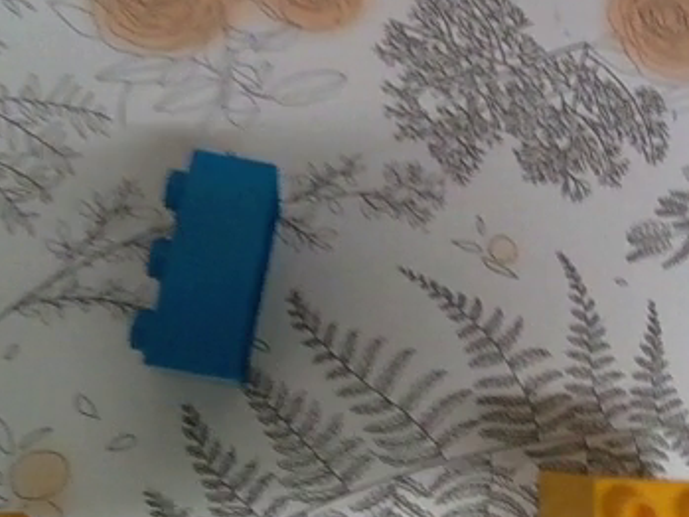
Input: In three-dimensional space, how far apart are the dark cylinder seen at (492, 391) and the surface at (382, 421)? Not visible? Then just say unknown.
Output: unknown
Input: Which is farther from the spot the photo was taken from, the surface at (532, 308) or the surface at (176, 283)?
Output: The surface at (532, 308)
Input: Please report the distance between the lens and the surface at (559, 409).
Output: Approximately 19.4 centimeters
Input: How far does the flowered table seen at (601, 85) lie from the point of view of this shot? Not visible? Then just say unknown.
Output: Approximately 21.6 centimeters
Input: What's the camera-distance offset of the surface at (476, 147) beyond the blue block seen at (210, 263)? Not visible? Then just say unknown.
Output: Approximately 4.4 centimeters
